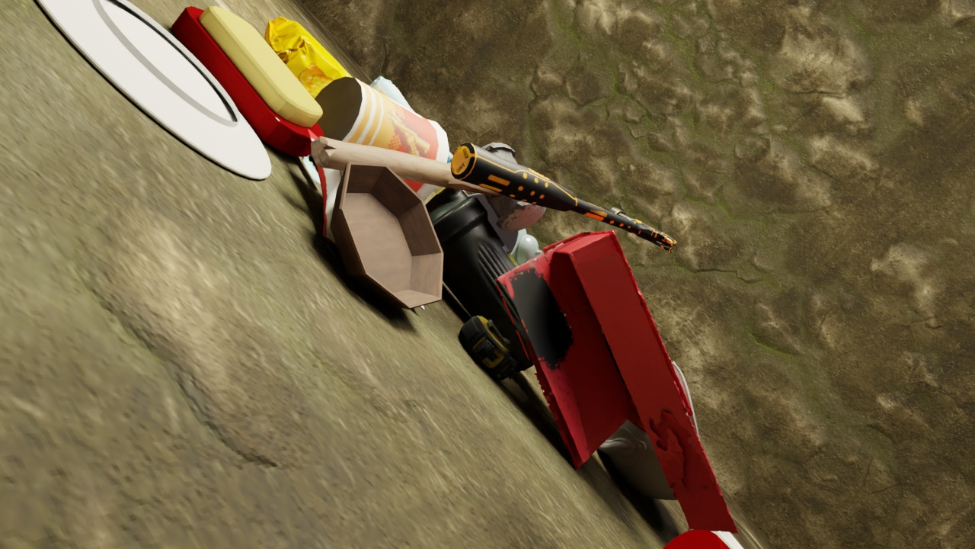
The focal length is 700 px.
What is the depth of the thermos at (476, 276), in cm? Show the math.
Edges: (478, 194), (518, 369)
Real size across the view ≈ 20.7 cm
Apparent size = √((518 - 478)² + (369 - 194)²) = 180 px
Depth = focal length · real size / apparent size = 700 · 20.7 / 180 = 80.5 cm
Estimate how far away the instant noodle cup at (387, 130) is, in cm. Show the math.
Edges: (328, 84), (447, 161)
Real size across the view ≈ 15.7 cm
Apparent size = √((447 - 328)² + (161 - 84)²) = 142 px
Depth = focal length · real size / apparent size = 700 · 15.7 / 142 = 77.4 cm
